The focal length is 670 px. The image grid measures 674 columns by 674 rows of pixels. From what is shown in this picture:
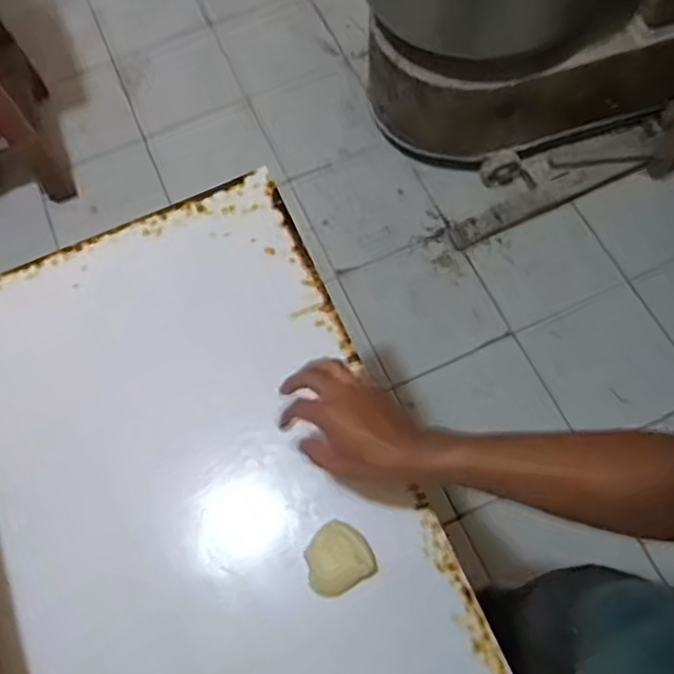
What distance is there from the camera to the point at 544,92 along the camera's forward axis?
1.576m

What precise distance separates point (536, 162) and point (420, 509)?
1185 mm

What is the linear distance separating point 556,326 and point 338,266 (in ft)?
1.683

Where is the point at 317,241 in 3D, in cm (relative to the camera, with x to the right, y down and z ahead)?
(-4.7, -23.1, 161.8)

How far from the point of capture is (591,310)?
1.549m

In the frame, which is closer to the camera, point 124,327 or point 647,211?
point 124,327

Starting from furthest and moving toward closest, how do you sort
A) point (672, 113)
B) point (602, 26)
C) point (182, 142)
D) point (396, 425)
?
point (182, 142)
point (672, 113)
point (602, 26)
point (396, 425)

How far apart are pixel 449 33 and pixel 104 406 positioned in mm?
988

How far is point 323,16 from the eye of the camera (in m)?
1.889

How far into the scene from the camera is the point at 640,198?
5.338 ft

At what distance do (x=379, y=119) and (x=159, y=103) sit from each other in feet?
1.976

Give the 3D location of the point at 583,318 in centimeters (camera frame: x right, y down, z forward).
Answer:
(56.0, -4.3, 154.3)

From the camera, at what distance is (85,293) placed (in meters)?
0.736

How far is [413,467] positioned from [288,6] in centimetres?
177.1

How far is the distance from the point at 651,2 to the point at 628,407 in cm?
84.5

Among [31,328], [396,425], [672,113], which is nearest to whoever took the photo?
[396,425]

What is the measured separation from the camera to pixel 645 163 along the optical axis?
1606mm

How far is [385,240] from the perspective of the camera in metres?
1.588

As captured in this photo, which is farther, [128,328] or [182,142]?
[182,142]

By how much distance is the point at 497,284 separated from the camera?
1.577 m

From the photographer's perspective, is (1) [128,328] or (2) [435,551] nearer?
(2) [435,551]

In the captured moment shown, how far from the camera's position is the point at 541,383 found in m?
1.495

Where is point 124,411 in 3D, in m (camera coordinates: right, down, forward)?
(-0.233, 0.081, 0.743)
